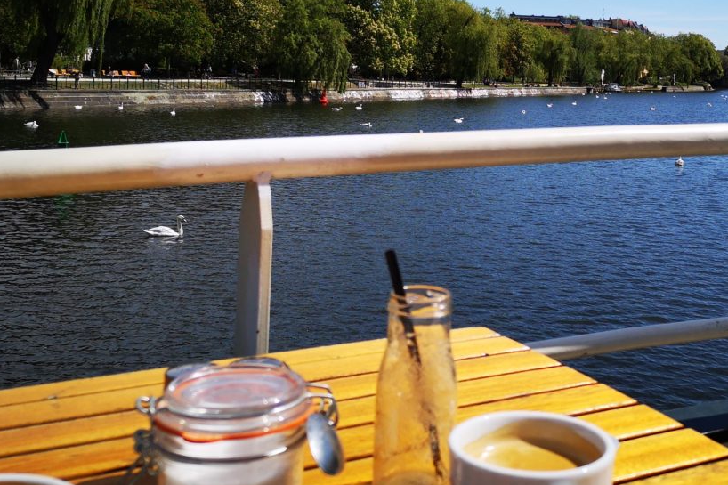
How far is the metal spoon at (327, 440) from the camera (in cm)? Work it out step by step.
Opposite edges: (314, 413), (335, 475)
Real size across the view ≈ 5.8 cm
Size in the image = √((335 - 314)² + (475 - 413)²) = 65 px
Focal length ≈ 910 px
Depth = focal length × real size / size in the image = 910 × 5.8 / 65 = 81.2 cm
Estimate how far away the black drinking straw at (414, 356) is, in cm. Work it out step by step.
Opposite edges: (389, 248), (441, 473)
Real size across the view ≈ 22.6 cm
Size in the image = √((441 - 389)² + (473 - 248)²) = 231 px
Depth = focal length × real size / size in the image = 910 × 22.6 / 231 = 89.0 cm
